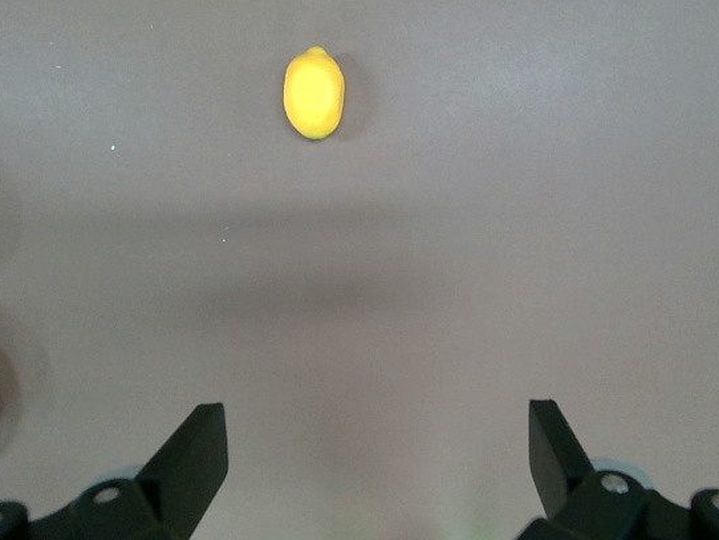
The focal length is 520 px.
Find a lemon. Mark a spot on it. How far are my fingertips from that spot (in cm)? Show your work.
Where the fingertips would meet: pixel (378, 410), depth ≈ 16.4 cm
Lemon: pixel (312, 76), depth ≈ 49.2 cm
Forward = object depth - fingertip depth = 49.2 - 16.4 = 32.8 cm
Right of the fingertips ≈ -8.5 cm
Down from the fingertips ≈ -20.1 cm
Distance = √(forward² + right² + down²) = √(32.8² + (-8.5)² + (-20.1)²) = 39.4 cm
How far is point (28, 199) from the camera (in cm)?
57.6
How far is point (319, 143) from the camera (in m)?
0.558
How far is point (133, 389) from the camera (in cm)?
61.3
